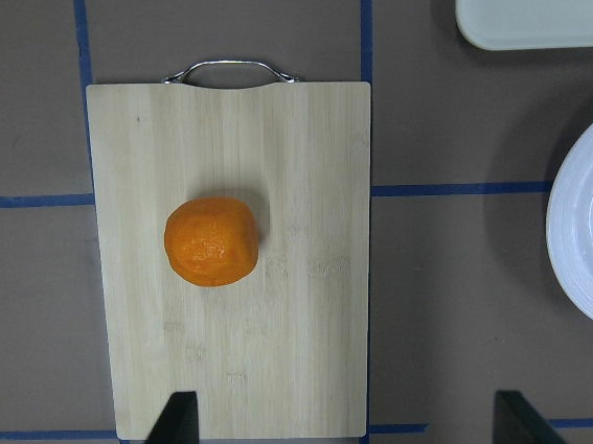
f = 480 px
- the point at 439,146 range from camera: 42.3cm.
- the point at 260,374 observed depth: 45.4cm.
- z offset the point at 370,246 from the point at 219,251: 7.5cm.
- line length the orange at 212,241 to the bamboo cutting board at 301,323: 13.2cm.
